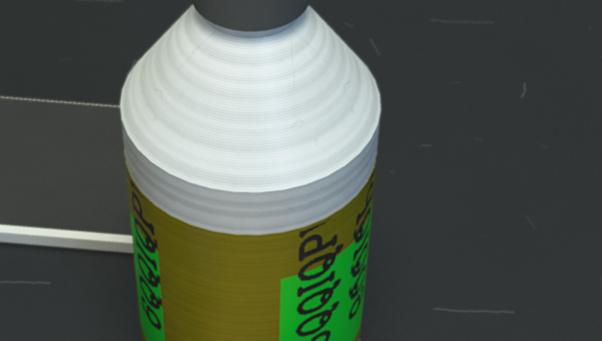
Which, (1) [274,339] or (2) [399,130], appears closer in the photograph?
(1) [274,339]

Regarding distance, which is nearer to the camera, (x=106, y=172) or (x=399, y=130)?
(x=106, y=172)

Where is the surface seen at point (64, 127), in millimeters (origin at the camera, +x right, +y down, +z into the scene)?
(-88, -16, 492)

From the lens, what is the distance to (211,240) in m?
0.343

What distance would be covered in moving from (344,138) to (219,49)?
0.131ft

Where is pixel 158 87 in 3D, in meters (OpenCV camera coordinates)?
(-0.036, -0.021, 0.336)

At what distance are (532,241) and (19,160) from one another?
0.615 feet

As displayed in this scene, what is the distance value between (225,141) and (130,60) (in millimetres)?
216

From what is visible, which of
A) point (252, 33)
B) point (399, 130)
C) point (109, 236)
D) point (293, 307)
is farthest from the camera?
point (399, 130)

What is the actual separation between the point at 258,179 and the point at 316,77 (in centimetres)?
3.0

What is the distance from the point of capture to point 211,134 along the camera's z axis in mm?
327

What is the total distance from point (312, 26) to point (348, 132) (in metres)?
0.029

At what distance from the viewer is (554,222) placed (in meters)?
0.476

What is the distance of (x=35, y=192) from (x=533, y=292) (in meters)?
0.178

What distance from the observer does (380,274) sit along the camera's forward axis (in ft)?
1.495

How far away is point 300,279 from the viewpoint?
1.170 feet

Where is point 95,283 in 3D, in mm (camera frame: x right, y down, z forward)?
(-70, 39, 449)

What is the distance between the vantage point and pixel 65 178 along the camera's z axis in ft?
1.553

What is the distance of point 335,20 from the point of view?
55.6 centimetres

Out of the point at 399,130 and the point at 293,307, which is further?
the point at 399,130

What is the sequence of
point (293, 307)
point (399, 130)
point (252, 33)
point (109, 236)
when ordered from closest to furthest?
point (252, 33) → point (293, 307) → point (109, 236) → point (399, 130)

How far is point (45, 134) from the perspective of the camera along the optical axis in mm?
489

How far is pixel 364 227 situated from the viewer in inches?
14.53
